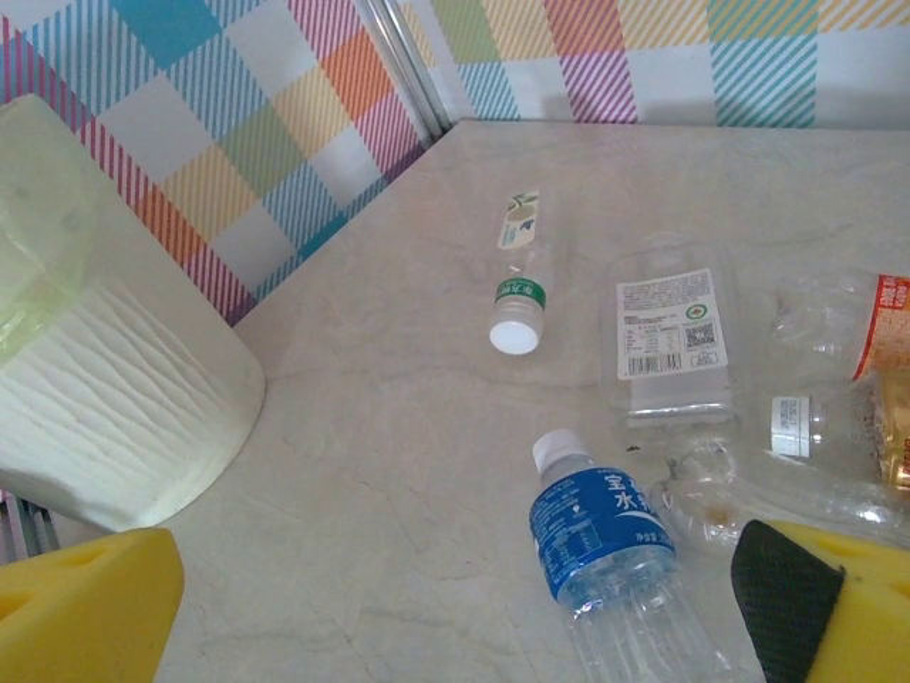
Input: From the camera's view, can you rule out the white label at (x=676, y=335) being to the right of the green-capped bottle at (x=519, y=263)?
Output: no
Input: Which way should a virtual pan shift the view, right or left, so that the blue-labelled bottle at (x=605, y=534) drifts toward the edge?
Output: left
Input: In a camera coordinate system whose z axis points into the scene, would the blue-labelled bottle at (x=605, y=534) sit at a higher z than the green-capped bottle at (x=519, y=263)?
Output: no
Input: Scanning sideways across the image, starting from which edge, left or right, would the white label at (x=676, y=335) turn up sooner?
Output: right
